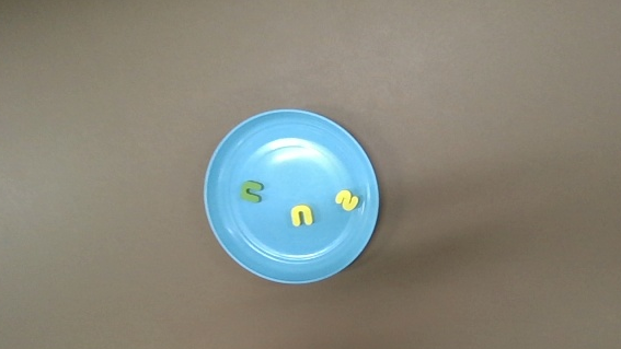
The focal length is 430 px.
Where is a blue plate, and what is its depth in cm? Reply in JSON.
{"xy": [294, 198], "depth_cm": 49.4}
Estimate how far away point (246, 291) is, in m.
0.53
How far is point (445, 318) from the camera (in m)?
0.51
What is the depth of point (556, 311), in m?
0.50
